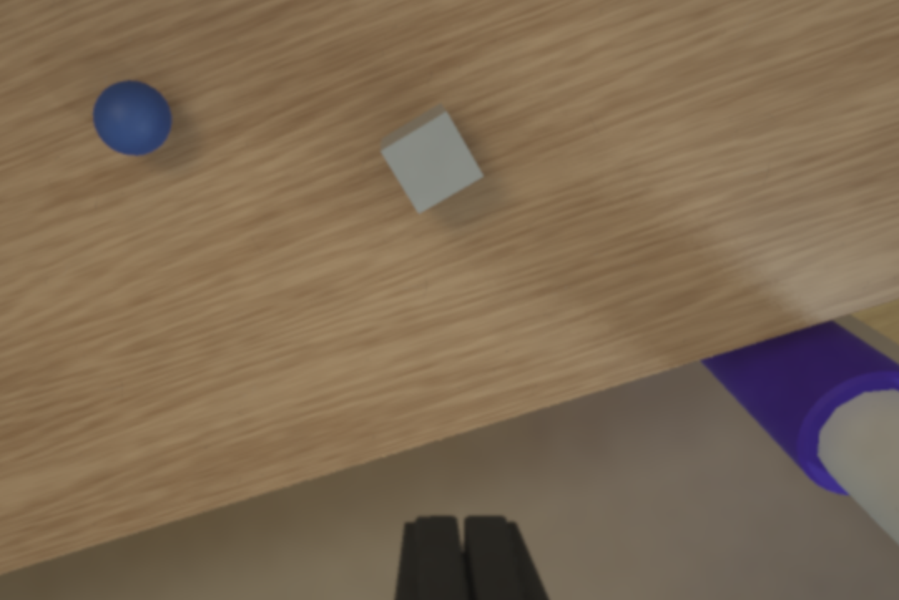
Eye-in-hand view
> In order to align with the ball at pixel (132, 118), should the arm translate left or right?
Left
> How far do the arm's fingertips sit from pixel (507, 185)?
Approx. 304 millimeters
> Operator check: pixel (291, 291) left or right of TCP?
Left
